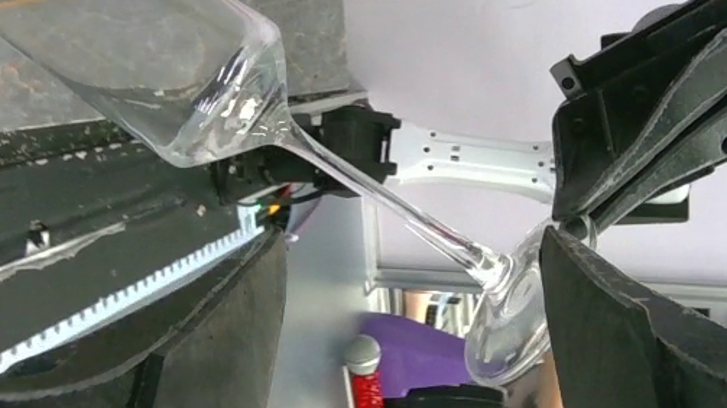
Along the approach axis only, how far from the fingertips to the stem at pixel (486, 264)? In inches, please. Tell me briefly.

1.7 inches forward.

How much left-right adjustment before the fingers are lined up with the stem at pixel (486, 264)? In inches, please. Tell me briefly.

About 1.1 inches right.

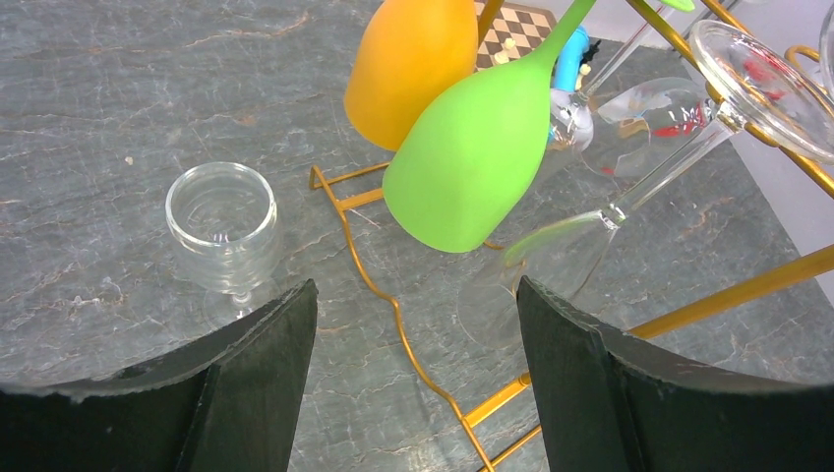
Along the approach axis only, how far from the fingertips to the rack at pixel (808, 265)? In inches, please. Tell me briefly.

1.4 inches forward.

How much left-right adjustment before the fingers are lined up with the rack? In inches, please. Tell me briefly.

About 7.2 inches right.

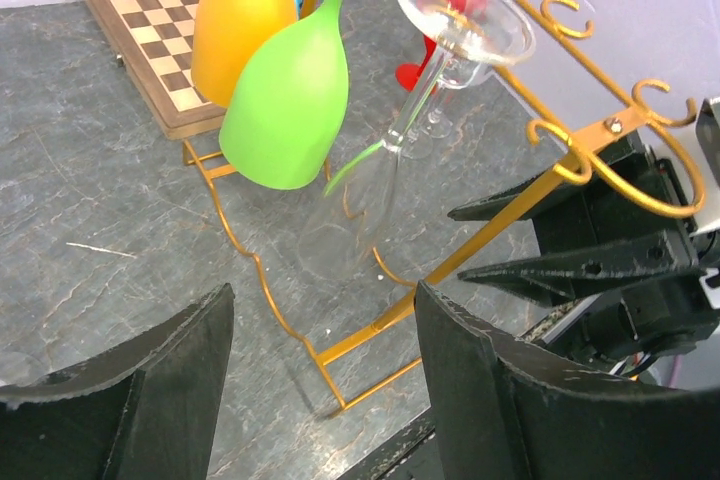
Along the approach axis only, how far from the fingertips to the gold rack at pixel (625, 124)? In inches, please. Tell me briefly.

3.7 inches forward.

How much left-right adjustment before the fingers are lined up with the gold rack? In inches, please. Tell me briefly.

About 5.7 inches right.

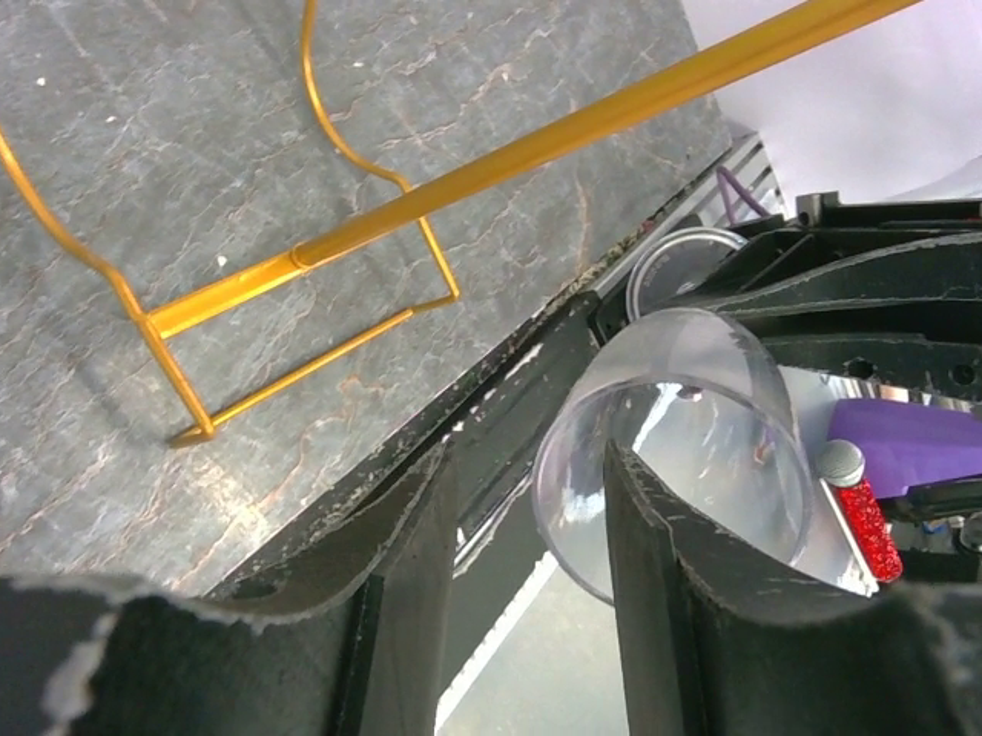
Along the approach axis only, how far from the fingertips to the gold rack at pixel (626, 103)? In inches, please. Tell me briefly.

3.5 inches forward.

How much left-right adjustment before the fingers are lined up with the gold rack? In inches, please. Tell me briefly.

About 1.0 inches right.

